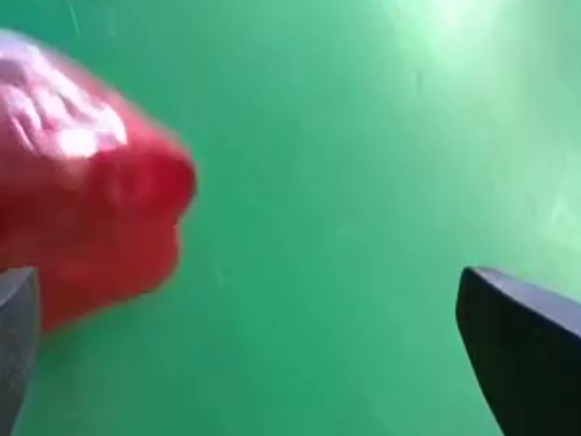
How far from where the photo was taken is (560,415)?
0.088m

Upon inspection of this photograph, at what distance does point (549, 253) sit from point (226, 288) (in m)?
0.141

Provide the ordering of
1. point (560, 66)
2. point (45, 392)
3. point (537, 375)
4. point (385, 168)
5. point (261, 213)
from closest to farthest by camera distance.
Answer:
point (537, 375) → point (45, 392) → point (261, 213) → point (385, 168) → point (560, 66)

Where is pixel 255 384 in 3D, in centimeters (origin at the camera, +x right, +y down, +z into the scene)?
(-1.2, 5.3, 20.1)

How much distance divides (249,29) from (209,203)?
79 mm

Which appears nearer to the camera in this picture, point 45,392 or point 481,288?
point 481,288

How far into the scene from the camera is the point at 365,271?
0.233m

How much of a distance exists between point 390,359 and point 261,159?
0.276 ft

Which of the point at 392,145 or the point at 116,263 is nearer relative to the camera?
the point at 116,263

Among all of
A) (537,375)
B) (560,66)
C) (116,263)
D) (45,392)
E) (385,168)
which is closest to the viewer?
(537,375)

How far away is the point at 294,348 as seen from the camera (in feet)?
0.692

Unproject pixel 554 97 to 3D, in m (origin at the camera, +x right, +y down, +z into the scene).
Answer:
(0.122, -0.056, 0.307)

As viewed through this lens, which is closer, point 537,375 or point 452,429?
point 537,375

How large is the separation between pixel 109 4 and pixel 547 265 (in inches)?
7.95

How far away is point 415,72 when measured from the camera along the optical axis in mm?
278

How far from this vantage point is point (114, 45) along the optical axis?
0.223 metres

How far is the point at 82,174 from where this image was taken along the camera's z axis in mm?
133

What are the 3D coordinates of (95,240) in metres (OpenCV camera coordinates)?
(-0.044, 0.005, 0.138)

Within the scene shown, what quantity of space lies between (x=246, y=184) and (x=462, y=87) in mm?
118

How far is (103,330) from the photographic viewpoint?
0.614 ft

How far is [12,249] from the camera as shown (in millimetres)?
126

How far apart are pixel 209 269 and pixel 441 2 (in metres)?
0.179

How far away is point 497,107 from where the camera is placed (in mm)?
290
